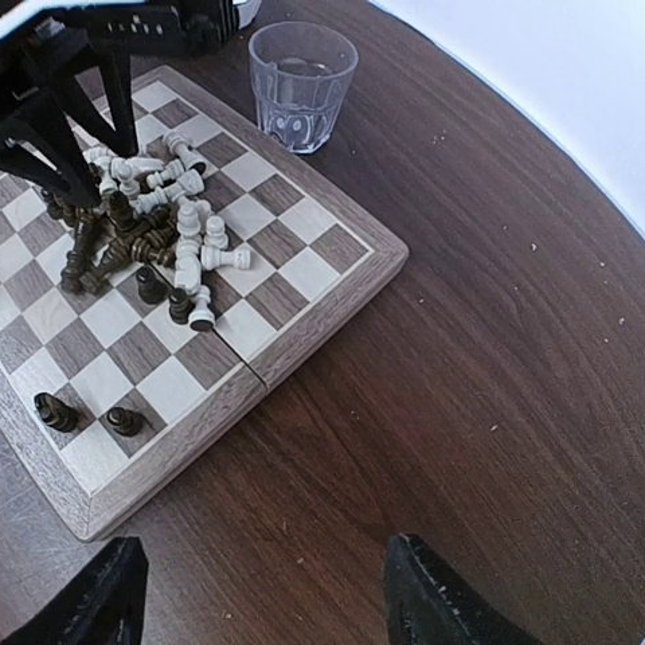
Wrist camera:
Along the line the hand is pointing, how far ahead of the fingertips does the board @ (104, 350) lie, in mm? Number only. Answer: 176
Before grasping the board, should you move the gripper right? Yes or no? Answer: no
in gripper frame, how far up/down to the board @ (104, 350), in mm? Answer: 38 down
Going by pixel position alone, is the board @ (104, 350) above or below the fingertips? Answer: above
